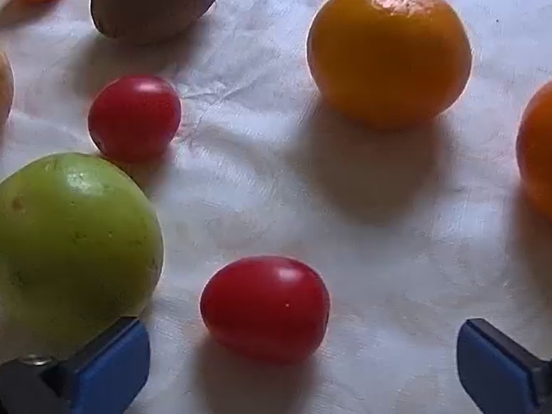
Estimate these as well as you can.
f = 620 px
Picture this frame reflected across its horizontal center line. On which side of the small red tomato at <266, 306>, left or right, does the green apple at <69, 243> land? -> left
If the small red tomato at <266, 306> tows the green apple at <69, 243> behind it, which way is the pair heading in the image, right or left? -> right
